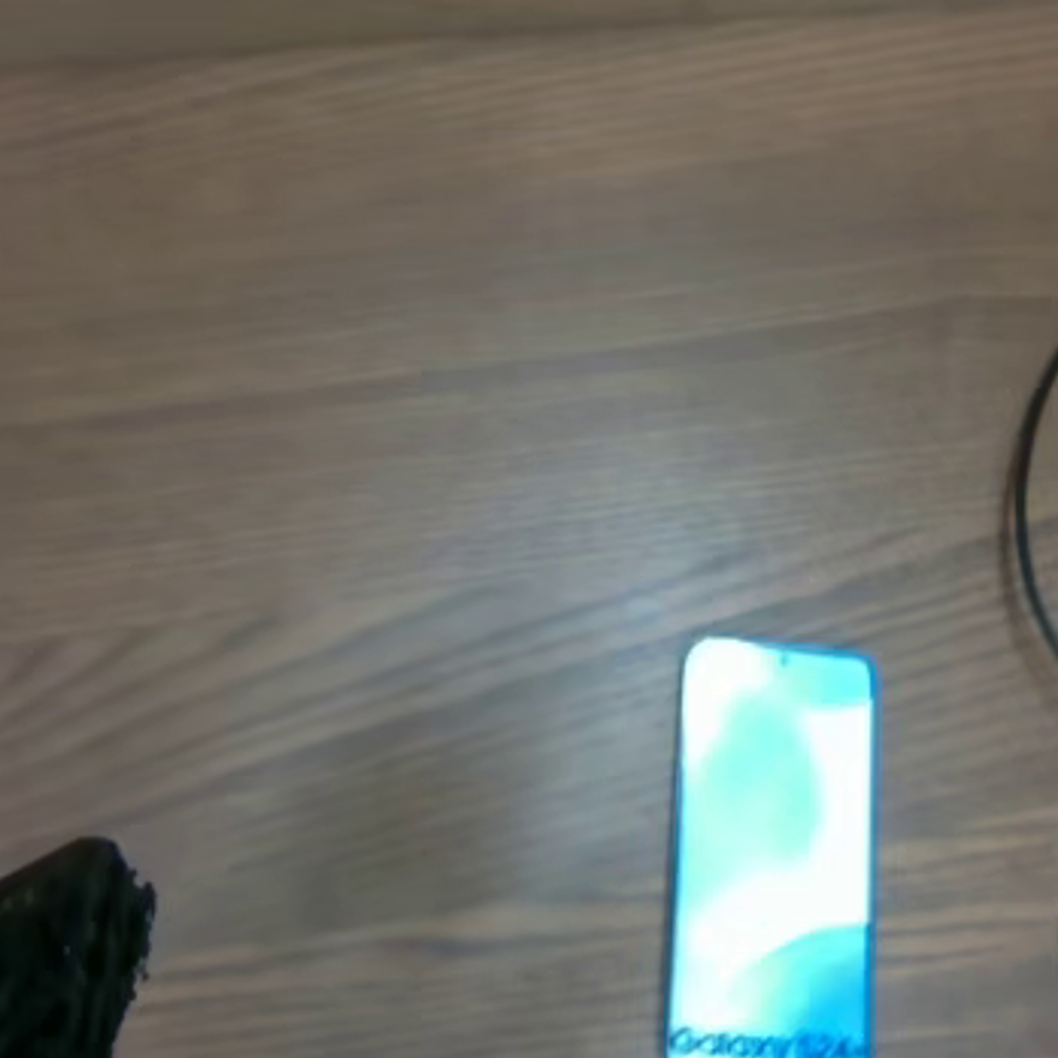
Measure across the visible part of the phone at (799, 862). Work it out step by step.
Physical span ≈ 7.6 cm
Edge pixels: (673, 859), (873, 865)
Span in the image = √((873 - 673)² + (865 - 859)²) = 200 px
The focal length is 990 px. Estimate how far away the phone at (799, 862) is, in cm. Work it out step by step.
Distance = focal length × physical span / span in the image = 990 × 7.6 / 200 = 37.6 cm
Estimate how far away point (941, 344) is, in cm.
43.3
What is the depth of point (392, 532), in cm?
39.2
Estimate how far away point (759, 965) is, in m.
0.36
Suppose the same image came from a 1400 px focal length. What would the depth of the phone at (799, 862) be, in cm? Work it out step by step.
Distance = focal length × physical span / span in the image = 1400 × 7.6 / 200 = 53.2 cm
